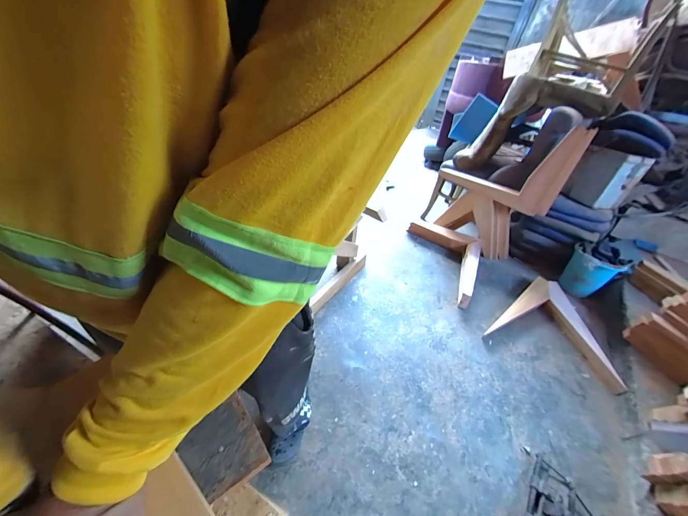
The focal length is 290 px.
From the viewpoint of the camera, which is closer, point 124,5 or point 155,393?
point 124,5

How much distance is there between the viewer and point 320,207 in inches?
6.39

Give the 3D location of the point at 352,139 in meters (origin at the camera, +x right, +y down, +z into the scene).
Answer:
(0.004, -0.058, 0.142)

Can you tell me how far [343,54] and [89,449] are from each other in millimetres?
308

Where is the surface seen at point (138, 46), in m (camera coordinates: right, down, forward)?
(-0.070, -0.073, 0.099)

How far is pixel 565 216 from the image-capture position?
5.688 ft

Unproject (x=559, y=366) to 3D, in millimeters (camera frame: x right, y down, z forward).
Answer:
(993, 502, 1337)

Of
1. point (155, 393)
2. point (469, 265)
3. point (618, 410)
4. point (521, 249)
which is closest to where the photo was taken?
point (155, 393)

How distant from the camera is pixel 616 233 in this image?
6.173 ft

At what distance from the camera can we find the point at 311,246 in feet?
0.580

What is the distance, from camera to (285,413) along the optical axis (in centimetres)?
65.2

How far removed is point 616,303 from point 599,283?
0.396ft

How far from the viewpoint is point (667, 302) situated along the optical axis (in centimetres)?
113.9

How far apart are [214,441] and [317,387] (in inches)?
35.51

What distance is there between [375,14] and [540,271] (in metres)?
2.064

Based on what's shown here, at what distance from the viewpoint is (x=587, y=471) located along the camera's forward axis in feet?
3.250

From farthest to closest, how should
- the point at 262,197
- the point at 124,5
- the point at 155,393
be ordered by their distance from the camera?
the point at 155,393 → the point at 262,197 → the point at 124,5

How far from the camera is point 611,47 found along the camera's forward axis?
1.707m

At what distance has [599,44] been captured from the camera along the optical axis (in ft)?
5.880

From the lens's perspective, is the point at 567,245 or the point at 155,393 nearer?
the point at 155,393

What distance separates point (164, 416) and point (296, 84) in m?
0.244

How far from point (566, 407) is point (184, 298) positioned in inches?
58.92

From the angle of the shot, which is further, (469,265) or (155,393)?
(469,265)
